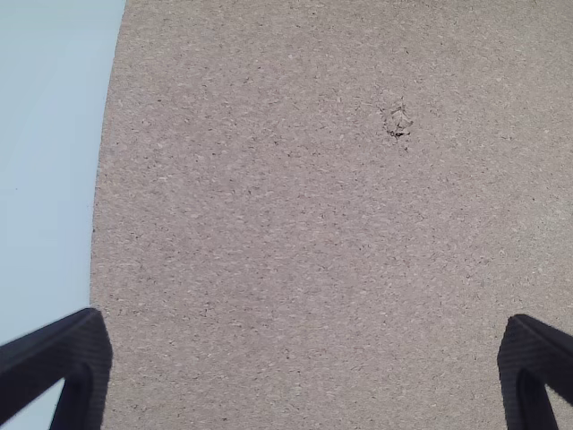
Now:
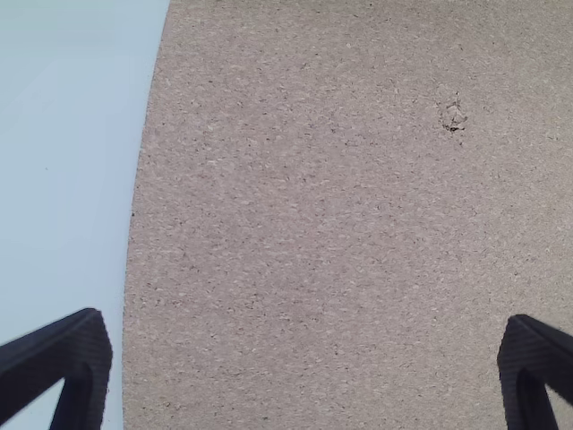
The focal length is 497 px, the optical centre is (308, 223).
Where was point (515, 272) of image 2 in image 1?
[467, 275]
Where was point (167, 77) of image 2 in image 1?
[120, 98]
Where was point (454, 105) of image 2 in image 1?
[399, 110]
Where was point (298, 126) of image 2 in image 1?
[242, 140]
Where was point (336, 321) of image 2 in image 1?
[285, 326]
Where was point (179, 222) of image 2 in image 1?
[135, 236]
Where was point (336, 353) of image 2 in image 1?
[287, 357]
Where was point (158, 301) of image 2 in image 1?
[120, 311]
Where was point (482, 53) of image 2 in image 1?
[429, 56]
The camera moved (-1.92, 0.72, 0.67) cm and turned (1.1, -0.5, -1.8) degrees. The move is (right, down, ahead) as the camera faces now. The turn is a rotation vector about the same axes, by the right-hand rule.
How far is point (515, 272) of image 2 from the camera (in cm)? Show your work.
In image 1: (467, 275)
Lens distortion: too large to triangulate
Depth ≈ 19.2 cm
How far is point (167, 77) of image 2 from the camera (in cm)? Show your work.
In image 1: (120, 98)
Lens distortion: too large to triangulate
Depth ≈ 17.9 cm
